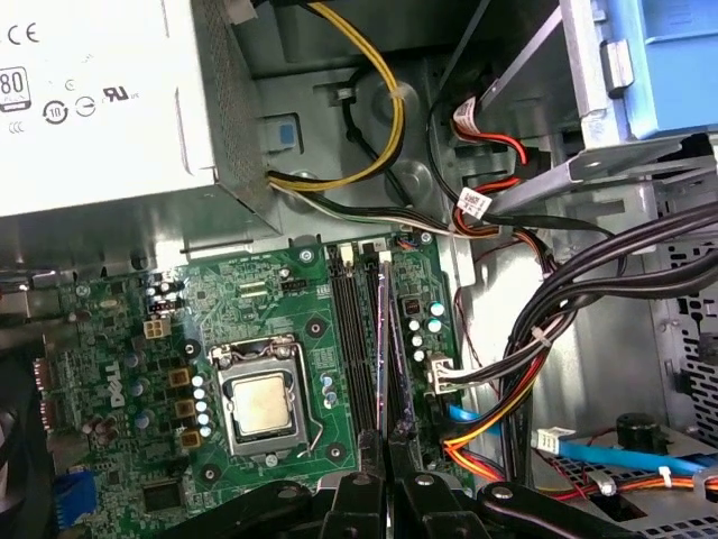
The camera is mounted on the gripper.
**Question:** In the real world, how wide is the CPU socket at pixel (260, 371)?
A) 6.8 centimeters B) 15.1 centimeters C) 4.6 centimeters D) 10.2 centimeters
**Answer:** C)

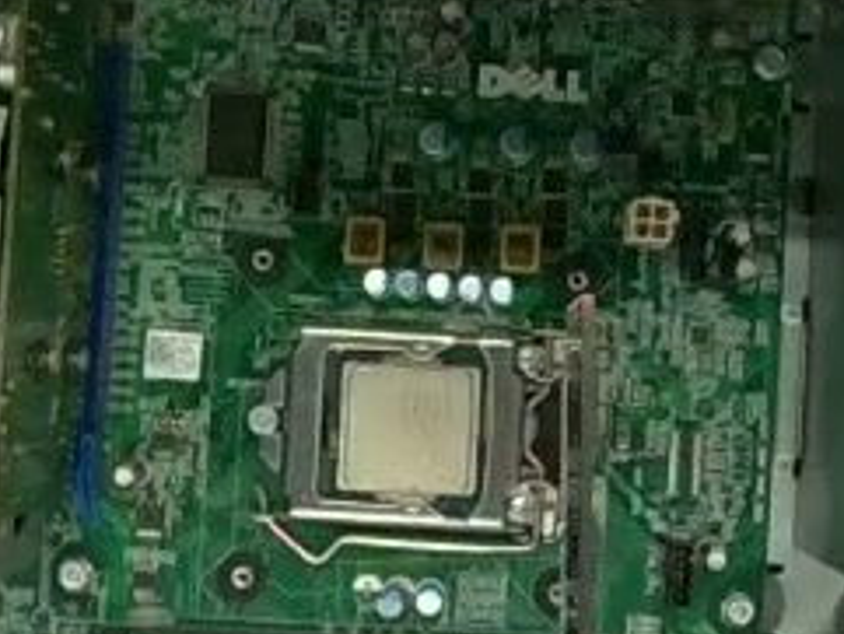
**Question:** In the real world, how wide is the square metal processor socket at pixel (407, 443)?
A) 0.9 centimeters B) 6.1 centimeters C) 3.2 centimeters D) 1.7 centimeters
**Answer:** C)

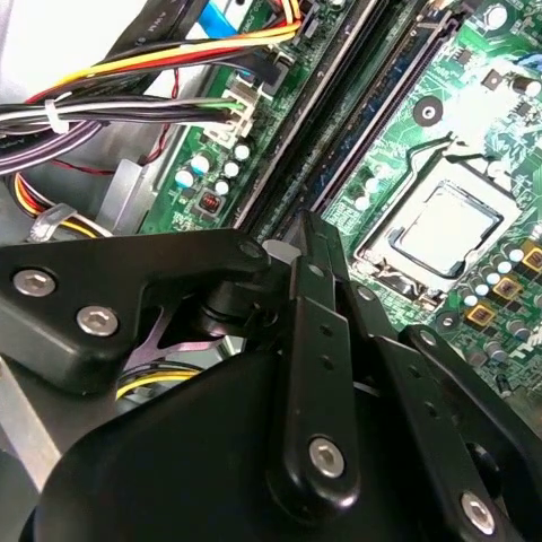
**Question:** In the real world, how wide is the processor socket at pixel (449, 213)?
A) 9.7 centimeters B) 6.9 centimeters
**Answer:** B)

